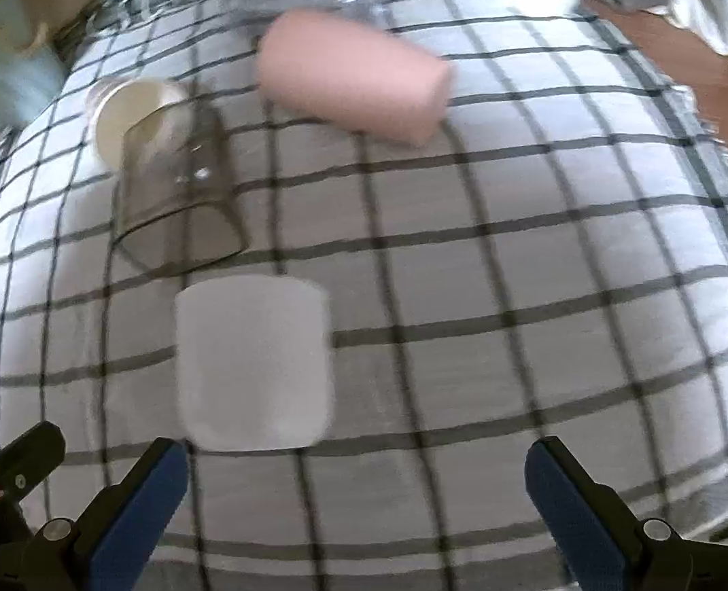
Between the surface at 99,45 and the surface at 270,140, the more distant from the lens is the surface at 99,45.
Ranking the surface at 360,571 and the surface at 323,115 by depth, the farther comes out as the surface at 323,115.
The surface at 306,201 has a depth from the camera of 24.5 cm.
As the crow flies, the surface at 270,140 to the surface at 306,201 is 6.2 cm.
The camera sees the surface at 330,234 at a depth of 23.5 cm.
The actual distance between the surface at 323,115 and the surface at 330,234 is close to 8.0 cm.
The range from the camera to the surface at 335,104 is 23.0 cm.
